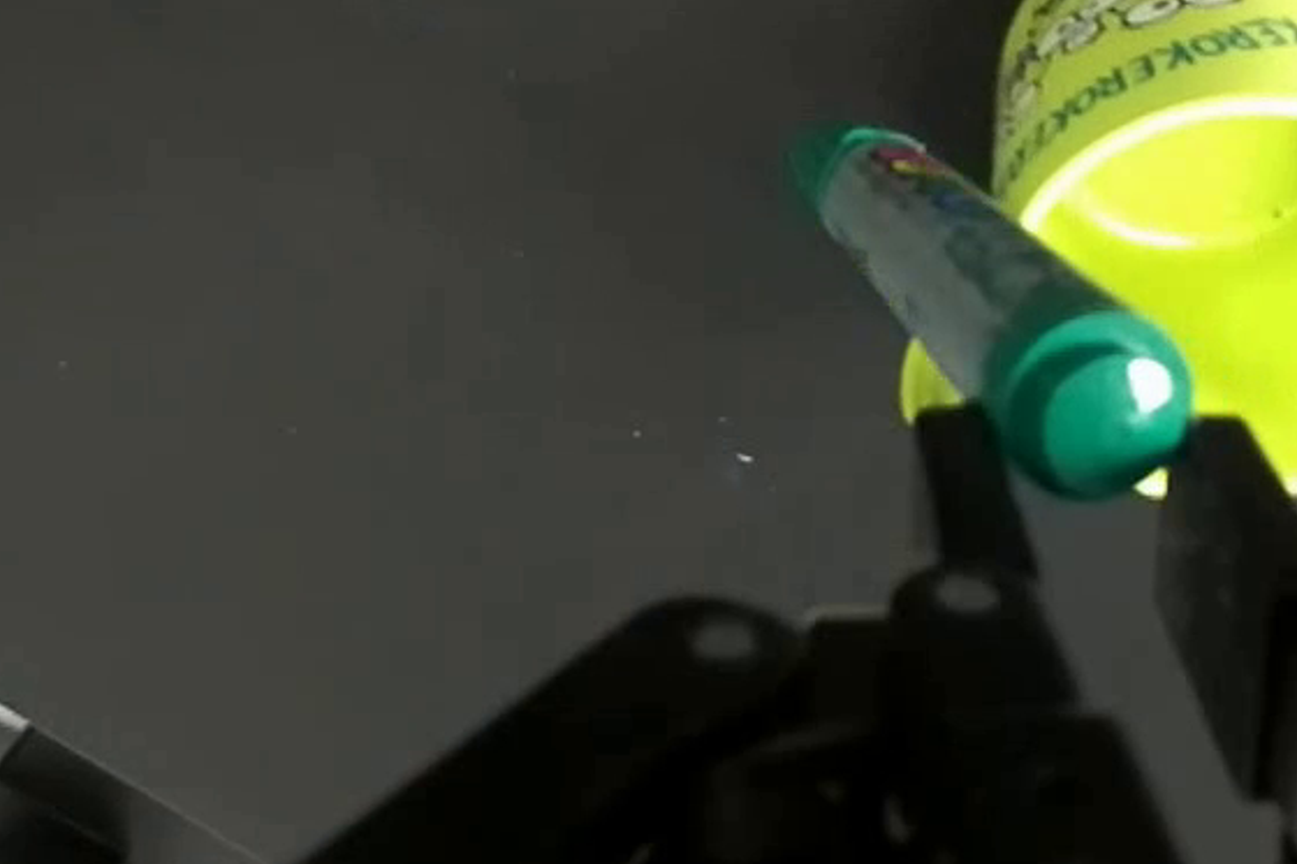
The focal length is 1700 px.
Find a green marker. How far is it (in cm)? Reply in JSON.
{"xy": [1041, 343], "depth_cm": 16.4}
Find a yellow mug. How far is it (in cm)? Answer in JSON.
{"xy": [1226, 170], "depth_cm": 36.5}
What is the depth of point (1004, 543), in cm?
14.0
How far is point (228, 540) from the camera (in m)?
0.494
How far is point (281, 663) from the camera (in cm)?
52.1
